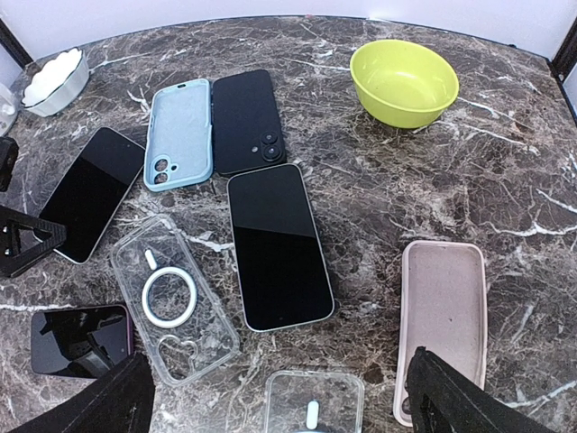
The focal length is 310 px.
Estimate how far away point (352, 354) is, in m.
0.22
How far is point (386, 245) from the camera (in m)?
0.25
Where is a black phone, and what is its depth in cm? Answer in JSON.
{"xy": [283, 279], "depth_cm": 24.4}
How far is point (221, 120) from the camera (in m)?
0.32
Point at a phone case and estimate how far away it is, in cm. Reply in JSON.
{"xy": [178, 139], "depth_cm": 32.4}
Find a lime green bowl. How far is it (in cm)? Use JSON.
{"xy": [406, 85], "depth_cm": 30.8}
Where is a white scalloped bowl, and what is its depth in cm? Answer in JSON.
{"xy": [67, 85], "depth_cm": 37.2}
